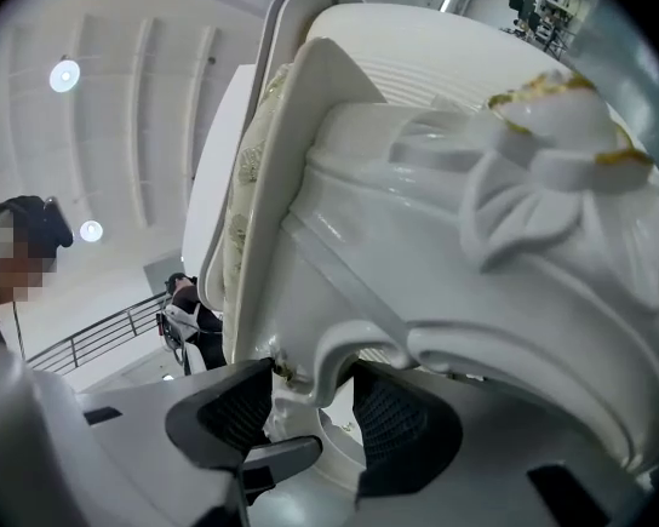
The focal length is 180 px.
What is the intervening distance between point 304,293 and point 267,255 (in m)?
0.03

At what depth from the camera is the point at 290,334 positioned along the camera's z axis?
0.08 m

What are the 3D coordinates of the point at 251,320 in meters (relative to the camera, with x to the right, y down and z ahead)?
(-0.043, 0.032, 0.094)

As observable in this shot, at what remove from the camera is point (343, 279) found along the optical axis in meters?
0.07

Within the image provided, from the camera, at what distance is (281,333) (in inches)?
3.40

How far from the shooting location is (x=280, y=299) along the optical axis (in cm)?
8.3

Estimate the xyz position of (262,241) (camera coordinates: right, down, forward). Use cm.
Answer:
(-3.0, -1.0, 7.8)

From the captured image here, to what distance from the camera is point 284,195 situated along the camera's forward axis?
7.2 centimetres

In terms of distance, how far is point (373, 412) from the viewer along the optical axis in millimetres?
70

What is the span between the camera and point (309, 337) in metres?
0.08

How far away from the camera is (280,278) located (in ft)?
0.27

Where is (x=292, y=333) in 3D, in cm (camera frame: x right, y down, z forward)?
(-1.7, 3.4, 8.2)

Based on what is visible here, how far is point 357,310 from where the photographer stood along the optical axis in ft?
0.22
